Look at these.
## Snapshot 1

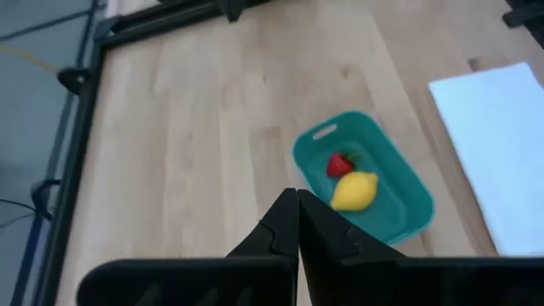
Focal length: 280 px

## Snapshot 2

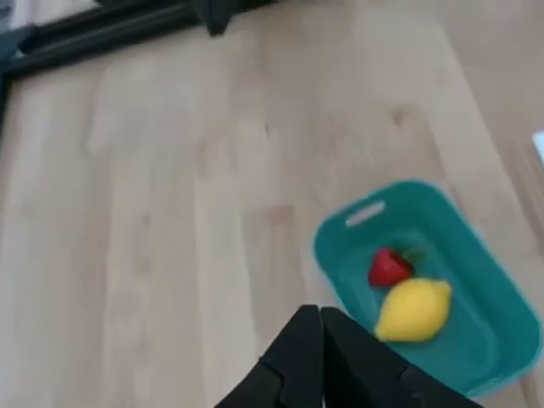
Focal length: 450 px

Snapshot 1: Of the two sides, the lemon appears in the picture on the right.
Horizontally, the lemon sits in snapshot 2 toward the right.
